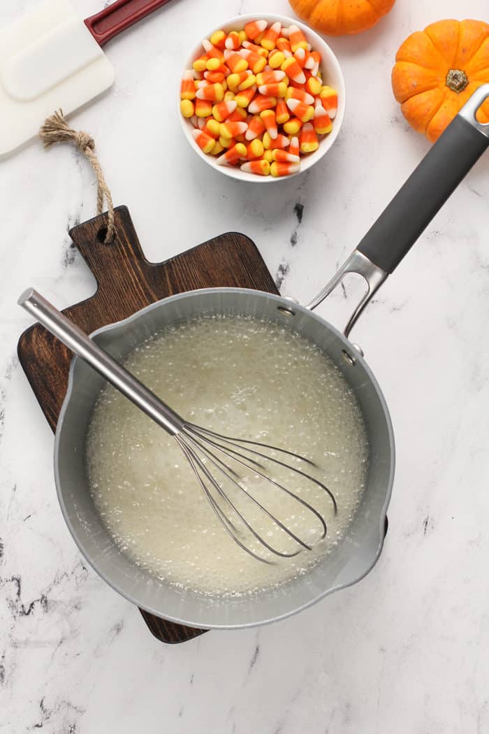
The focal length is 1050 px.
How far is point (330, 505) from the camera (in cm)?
66.3
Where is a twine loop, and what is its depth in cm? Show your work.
Location: (87, 149)
Opposite edges: (55, 112), (114, 237)
Size in pixels = √((114 - 55)² + (237 - 112)²) = 138 px
Actual size ≈ 9.5 cm
Depth = focal length × actual size / size in pixels = 1050 × 9.5 / 138 = 72.3 cm
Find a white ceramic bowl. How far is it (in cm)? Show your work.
Location: (327, 76)
Opposite edges: (223, 173), (318, 35)
Size in pixels = √((318 - 223)² + (173 - 35)²) = 168 px
Actual size ≈ 11.3 cm
Depth = focal length × actual size / size in pixels = 1050 × 11.3 / 168 = 70.6 cm
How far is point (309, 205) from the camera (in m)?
0.740
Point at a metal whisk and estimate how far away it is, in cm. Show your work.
Location: (201, 444)
Opposite edges: (23, 295), (320, 540)
Size in pixels = √((320 - 23)² + (540 - 295)²) = 385 px
Actual size ≈ 24.0 cm
Depth = focal length × actual size / size in pixels = 1050 × 24.0 / 385 = 65.5 cm
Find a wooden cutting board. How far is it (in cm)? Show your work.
Location: (126, 300)
Opposite edges: (126, 209), (149, 629)
Size in pixels = √((149 - 126)² + (629 - 209)²) = 421 px
Actual size ≈ 28.0 cm
Depth = focal length × actual size / size in pixels = 1050 × 28.0 / 421 = 69.8 cm
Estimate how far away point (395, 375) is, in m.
0.743
